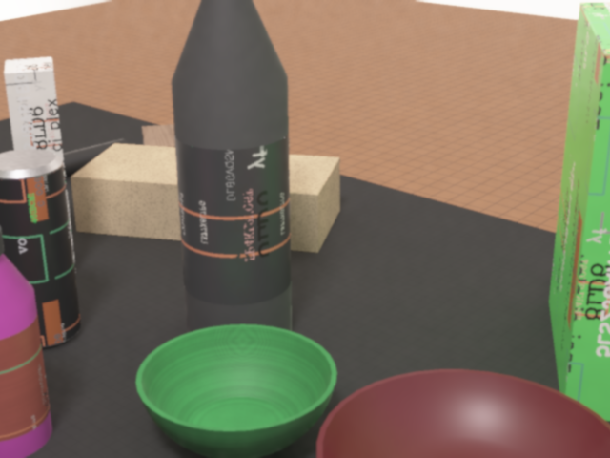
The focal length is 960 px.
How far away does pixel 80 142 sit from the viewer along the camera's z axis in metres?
1.11

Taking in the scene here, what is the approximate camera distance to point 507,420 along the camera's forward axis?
1.827ft

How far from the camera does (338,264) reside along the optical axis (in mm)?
795

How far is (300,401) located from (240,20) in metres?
0.24

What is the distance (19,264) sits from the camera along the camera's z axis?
638mm

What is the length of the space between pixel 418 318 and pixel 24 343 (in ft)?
0.98

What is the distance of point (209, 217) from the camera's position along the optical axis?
620 mm

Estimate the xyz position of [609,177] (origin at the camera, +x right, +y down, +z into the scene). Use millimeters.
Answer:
(166, -28, 528)

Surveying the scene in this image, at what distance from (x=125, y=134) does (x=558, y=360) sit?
660mm

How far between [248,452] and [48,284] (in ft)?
0.69

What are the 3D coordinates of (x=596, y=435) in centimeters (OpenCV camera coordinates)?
(15.7, 11.1, 52.2)

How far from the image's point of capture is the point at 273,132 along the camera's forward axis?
60.9 cm

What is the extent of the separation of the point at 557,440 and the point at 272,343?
182 mm

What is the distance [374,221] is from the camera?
88.0 cm

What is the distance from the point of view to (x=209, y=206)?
24.31 inches

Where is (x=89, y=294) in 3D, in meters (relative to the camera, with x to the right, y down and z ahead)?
(-0.170, 0.051, 0.748)

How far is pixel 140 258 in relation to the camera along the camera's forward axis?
81.0cm
